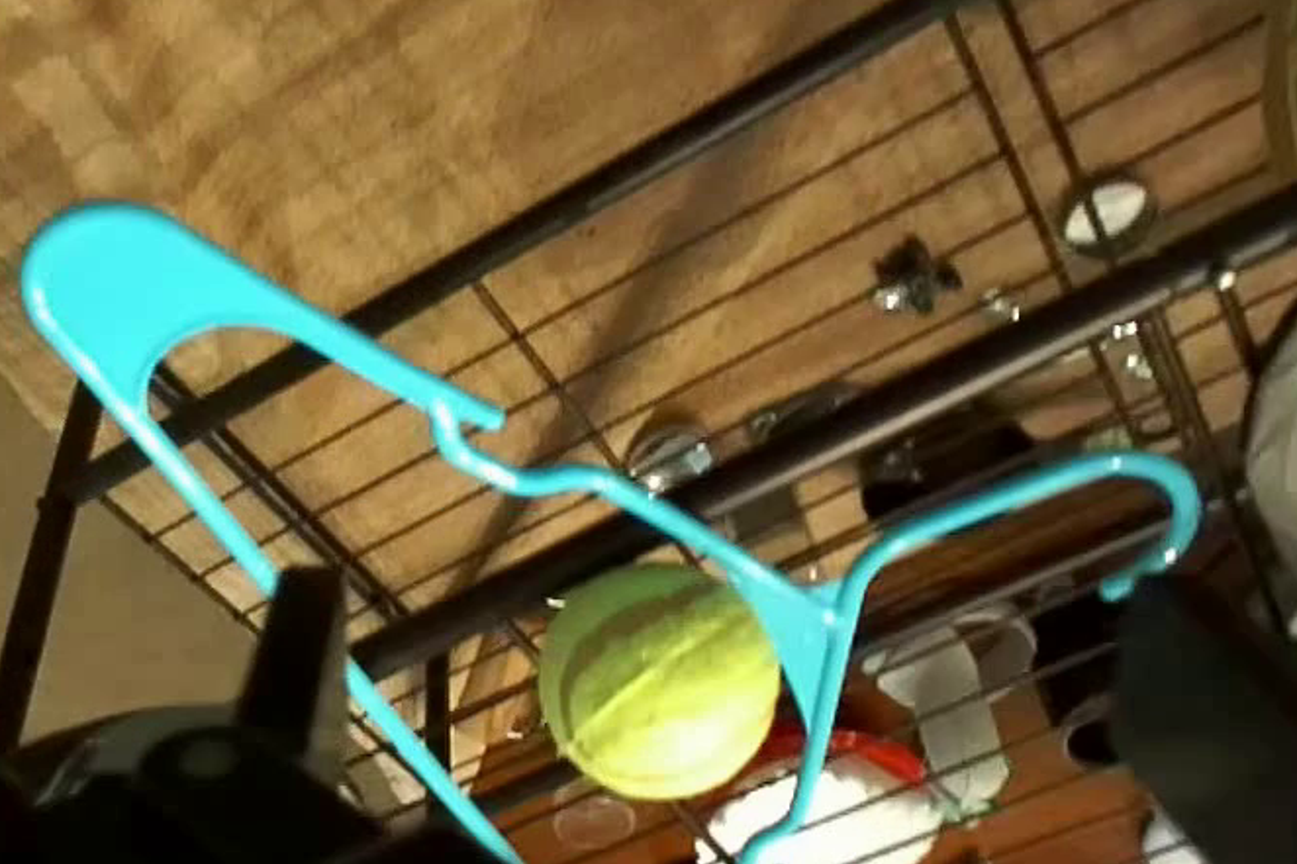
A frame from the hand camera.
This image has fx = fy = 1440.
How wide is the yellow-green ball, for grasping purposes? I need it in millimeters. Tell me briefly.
Maybe 63 mm.
